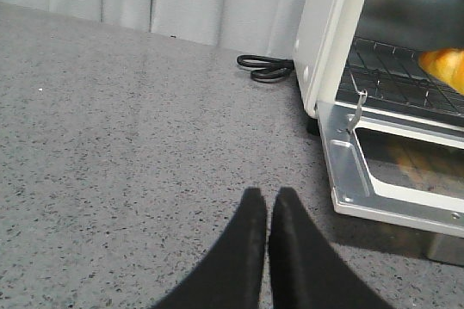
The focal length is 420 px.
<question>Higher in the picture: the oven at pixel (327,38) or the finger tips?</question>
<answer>the oven at pixel (327,38)</answer>
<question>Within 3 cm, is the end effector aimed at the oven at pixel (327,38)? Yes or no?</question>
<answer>no</answer>
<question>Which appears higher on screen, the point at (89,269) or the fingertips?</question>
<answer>the fingertips</answer>
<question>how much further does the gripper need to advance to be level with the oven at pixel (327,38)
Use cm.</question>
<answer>28.5</answer>
